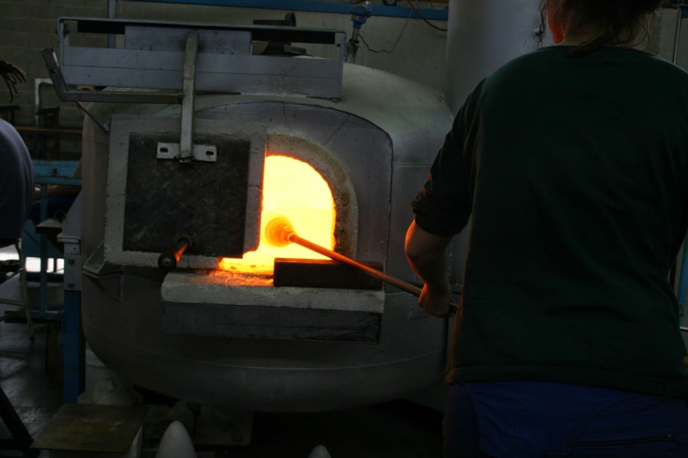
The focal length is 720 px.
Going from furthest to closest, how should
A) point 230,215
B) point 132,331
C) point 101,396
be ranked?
point 101,396 → point 132,331 → point 230,215

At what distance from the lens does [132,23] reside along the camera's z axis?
2037 mm

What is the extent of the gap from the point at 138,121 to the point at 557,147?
4.02ft

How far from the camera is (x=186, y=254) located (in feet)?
6.28

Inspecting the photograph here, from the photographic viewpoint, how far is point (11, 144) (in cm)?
327

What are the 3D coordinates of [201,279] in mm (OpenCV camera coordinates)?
(-381, 134, 1931)

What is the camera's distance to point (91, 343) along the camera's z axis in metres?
2.49

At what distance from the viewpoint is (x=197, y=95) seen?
2178 mm

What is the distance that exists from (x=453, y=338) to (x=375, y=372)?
1134 millimetres

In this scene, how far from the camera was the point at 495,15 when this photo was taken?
2449 millimetres

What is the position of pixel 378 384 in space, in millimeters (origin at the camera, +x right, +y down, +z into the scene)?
(110, 492, 2287)

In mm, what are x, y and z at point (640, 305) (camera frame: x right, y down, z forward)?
(418, 107, 1019)

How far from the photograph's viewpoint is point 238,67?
2.05 m

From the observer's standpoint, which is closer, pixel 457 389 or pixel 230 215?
pixel 457 389

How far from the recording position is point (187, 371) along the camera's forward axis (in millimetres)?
2217

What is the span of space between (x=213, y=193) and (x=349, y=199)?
0.40m

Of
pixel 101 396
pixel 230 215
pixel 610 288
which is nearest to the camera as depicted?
pixel 610 288

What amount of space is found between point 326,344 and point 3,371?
6.97ft

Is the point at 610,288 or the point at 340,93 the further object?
the point at 340,93

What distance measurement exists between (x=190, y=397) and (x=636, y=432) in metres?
1.55

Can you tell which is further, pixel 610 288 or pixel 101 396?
pixel 101 396

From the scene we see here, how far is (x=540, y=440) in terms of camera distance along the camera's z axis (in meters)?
1.02

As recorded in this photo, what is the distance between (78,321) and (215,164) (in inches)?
46.3
